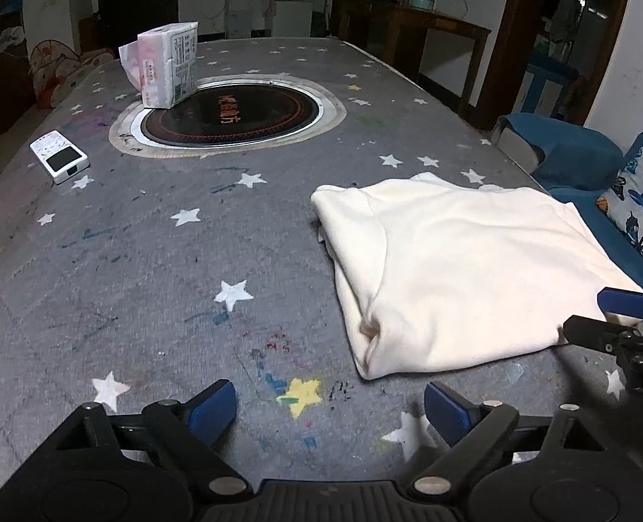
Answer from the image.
Is the camera more than 30 cm away from the spot at (353, 223)? (yes/no)
No

which one is more distant the spot at (301, 426) or the spot at (505, 62)
The spot at (505, 62)

Which one is less deep in the scene, the spot at (162, 442) or the spot at (493, 123)?
The spot at (162, 442)

Does the spot at (364, 279) fall at a range of less than 8 cm from the camera? (yes/no)
No

The spot at (519, 133) is how far from the camera (cm)?
Approx. 101.1 cm

How far is the spot at (162, 442) from the spot at (364, 279) (cm)?
Approx. 14.1 cm

